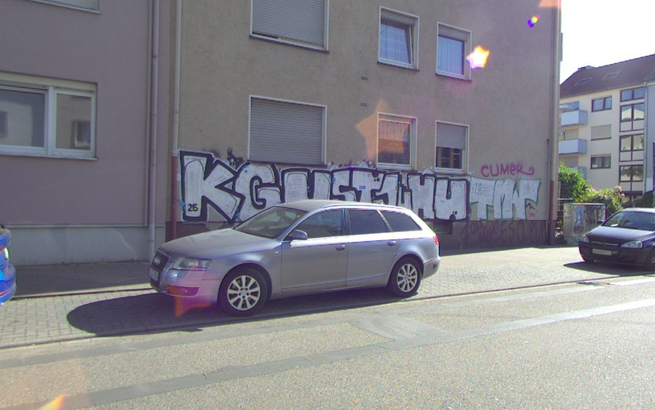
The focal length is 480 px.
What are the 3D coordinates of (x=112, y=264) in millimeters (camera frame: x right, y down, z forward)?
(-4085, 1075, 9092)

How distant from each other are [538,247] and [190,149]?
1064 cm

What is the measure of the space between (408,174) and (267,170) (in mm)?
4362

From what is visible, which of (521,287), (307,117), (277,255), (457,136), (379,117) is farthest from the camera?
(457,136)

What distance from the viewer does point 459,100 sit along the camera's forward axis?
14.7m

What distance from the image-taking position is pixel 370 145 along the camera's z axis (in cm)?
1294

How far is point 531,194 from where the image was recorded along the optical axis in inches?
659

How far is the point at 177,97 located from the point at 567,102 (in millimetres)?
49212

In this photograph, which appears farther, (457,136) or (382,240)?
(457,136)

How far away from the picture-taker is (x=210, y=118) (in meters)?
10.6

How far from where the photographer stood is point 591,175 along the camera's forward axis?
1939 inches

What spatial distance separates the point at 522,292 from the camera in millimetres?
8186

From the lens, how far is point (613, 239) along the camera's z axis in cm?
1206

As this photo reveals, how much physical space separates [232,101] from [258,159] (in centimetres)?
138

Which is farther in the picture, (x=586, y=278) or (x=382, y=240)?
(x=586, y=278)

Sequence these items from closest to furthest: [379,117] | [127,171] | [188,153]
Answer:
[127,171] → [188,153] → [379,117]

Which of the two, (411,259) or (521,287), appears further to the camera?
(521,287)

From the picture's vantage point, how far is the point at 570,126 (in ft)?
168

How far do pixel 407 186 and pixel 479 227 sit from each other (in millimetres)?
3341

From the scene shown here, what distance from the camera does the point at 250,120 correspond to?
11.2 metres

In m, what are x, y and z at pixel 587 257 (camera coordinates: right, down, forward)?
(6.89, 1.32, 13.11)

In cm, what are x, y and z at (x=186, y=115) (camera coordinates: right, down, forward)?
(-304, -185, 1031)

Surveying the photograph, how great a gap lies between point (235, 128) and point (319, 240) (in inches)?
187
